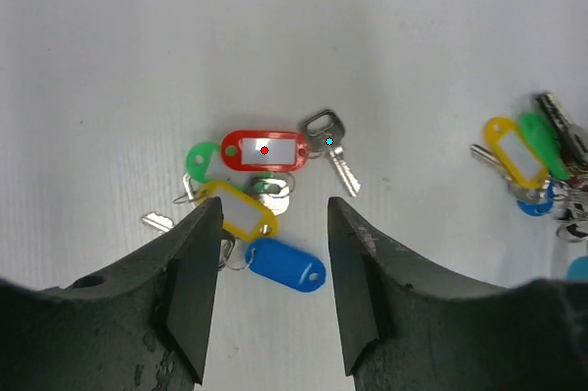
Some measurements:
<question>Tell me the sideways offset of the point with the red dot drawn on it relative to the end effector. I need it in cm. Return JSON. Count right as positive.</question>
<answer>{"right_cm": -0.6}</answer>
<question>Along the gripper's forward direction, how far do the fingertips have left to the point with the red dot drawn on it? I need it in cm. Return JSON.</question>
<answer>{"answer_cm": 5.5}</answer>
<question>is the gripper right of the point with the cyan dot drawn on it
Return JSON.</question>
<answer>{"answer": false}</answer>
